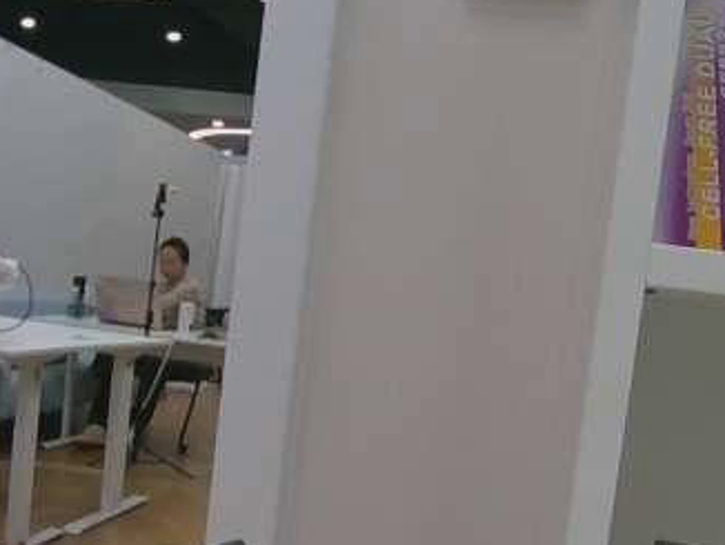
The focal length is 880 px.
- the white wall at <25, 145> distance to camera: 17 ft
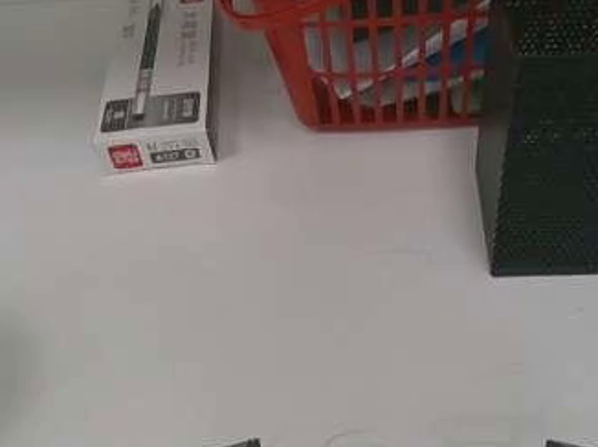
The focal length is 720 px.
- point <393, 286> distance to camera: 1 ft
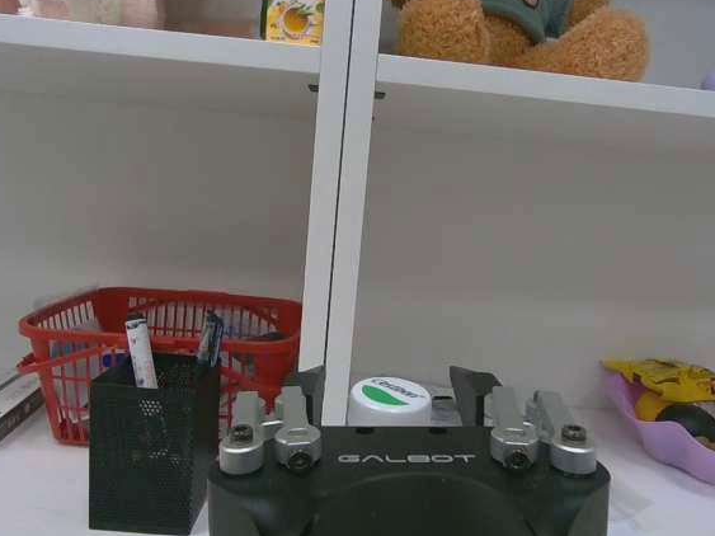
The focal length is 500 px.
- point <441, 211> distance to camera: 2 ft
